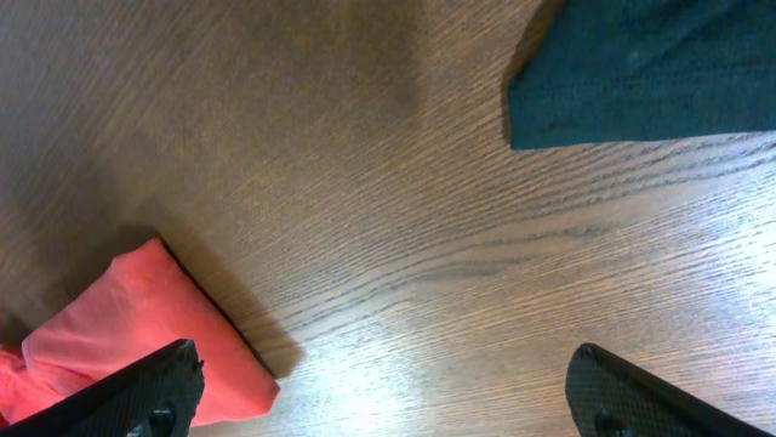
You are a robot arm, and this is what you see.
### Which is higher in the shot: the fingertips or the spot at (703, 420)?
the fingertips

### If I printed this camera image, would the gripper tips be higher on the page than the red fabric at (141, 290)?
no

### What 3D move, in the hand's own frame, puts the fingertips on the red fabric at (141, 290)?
left: 16.0cm, then down: 7.9cm, then forward: 13.9cm

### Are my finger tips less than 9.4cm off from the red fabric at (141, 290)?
no

